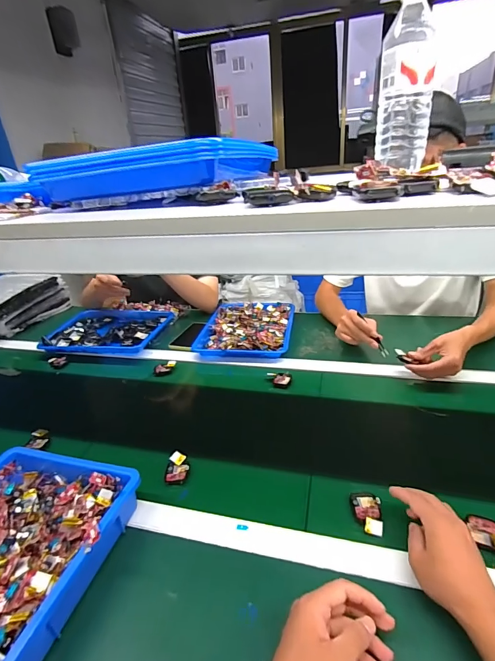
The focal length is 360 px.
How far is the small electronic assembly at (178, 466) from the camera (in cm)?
59.5
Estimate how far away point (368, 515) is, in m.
0.491
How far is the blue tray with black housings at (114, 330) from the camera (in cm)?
108.7
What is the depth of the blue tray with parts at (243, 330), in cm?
103.8
